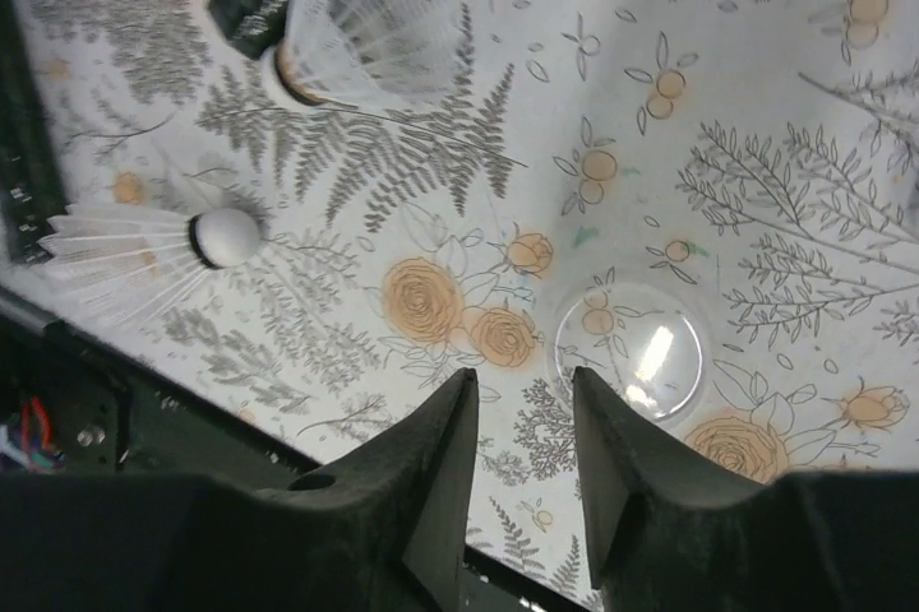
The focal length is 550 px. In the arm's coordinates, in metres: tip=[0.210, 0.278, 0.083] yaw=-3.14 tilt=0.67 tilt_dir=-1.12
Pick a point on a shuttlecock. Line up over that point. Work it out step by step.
Shuttlecock: at (137, 254)
Where the gripper would land: (591, 305)
Gap right in the picture ~ -0.248 m
Gap up in the picture ~ 0.009 m
Picture right, in the arm's axes = (cos(yaw), sin(yaw)) = (cos(-3.14), sin(-3.14)) = (-1.000, -0.002)
Picture up, in the arm's axes = (-sin(yaw), cos(yaw)) = (0.002, -1.000)
Move = gap right * picture right + gap up * picture up = -0.248 * (-1.000, -0.002) + 0.009 * (0.002, -1.000) = (0.248, -0.009) m
New position = tip + move = (0.210, 0.278) + (0.248, -0.009) = (0.458, 0.269) m
Length of the move = sqrt(0.248**2 + (-0.009)**2) = 0.248 m
Already lined up (within 0.02 m)? 0.248 >= 0.02, so no
